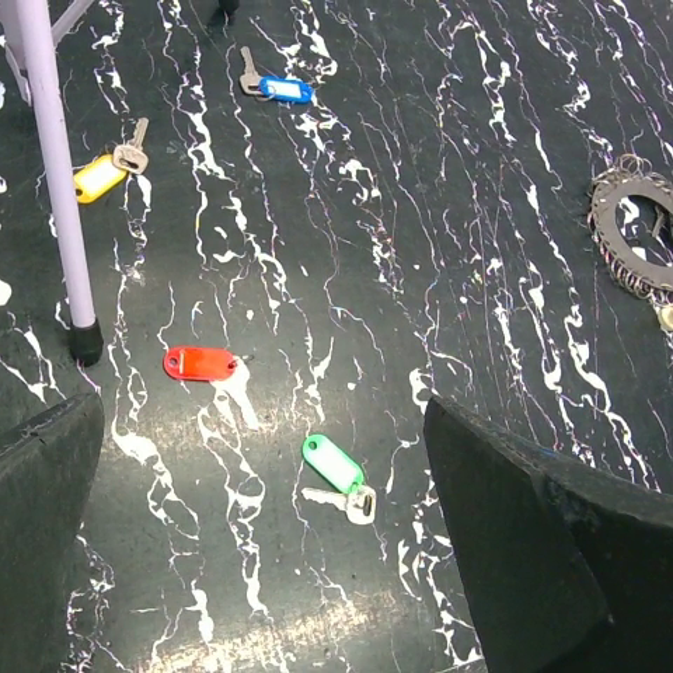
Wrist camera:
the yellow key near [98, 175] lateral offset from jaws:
left 12 cm
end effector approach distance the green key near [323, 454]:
10 cm
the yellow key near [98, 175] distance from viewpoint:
40 cm
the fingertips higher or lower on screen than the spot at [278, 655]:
higher
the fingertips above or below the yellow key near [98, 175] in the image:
below
